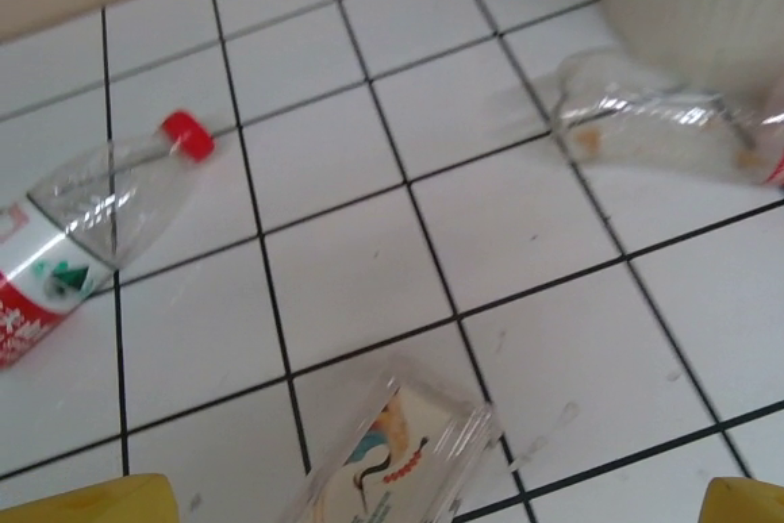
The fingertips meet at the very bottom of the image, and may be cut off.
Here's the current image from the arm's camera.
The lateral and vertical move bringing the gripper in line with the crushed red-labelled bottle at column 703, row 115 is 16.6cm to the right and 3.3cm up.
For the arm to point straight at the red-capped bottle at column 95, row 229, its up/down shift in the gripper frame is 2.5cm down.
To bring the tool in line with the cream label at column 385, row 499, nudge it left.
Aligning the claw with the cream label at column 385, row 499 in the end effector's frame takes 1.9cm to the left and 8.5cm down.
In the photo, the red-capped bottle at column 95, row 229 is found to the left of the gripper.
